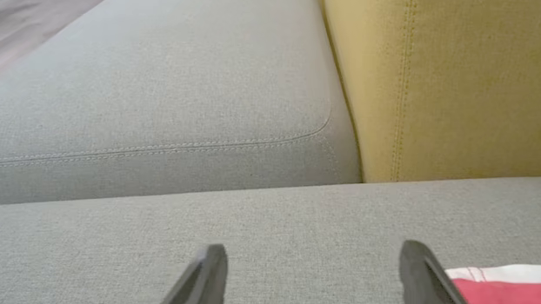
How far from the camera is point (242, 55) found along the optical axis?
26.49 inches

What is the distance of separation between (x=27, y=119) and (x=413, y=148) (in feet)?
1.518

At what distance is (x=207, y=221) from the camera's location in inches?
12.55

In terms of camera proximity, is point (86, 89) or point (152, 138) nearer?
point (152, 138)

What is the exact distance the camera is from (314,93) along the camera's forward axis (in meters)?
0.583

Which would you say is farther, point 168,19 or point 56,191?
point 168,19

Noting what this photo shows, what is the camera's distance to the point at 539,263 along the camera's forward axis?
0.243 meters

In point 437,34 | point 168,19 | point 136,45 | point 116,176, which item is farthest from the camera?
point 168,19

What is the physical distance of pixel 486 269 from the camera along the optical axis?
0.192 m

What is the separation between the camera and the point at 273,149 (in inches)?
19.95

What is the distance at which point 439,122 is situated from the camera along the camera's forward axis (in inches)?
16.38

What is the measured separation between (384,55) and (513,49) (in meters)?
0.115

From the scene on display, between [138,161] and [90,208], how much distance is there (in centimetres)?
15.1

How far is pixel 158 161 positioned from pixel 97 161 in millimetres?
70

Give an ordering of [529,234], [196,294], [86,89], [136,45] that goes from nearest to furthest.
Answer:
[196,294]
[529,234]
[86,89]
[136,45]

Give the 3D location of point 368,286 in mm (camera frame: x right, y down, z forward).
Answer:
(57, 77, 237)

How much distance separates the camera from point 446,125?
0.415m

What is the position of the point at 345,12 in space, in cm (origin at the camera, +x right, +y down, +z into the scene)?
(11.1, -20.1, 65.7)

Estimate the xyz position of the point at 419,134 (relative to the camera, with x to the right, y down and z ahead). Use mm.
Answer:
(151, -18, 430)

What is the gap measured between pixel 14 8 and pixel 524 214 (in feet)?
11.372

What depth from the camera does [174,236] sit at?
0.303 m

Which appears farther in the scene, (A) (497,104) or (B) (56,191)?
(B) (56,191)

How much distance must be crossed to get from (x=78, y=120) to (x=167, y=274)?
34.9 centimetres
